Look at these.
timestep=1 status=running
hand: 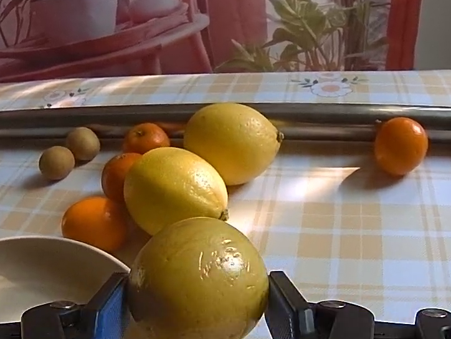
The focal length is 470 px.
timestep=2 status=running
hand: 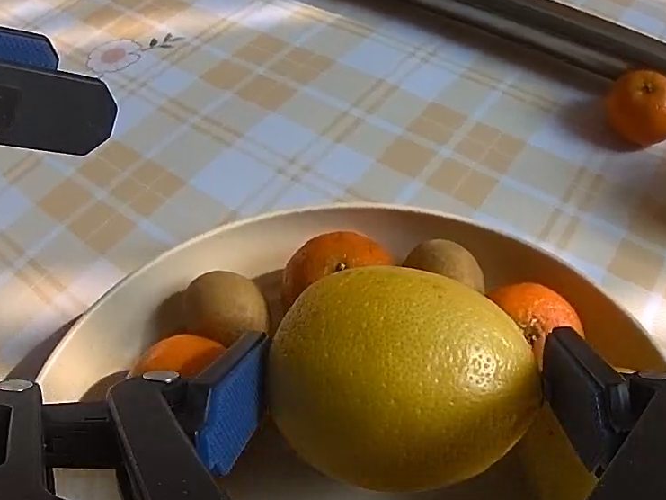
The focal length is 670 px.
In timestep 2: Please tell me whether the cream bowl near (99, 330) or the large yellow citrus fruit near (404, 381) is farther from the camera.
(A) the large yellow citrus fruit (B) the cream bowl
B
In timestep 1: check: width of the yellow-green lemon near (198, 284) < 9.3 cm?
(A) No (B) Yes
B
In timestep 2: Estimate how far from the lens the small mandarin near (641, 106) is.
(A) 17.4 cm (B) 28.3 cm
B
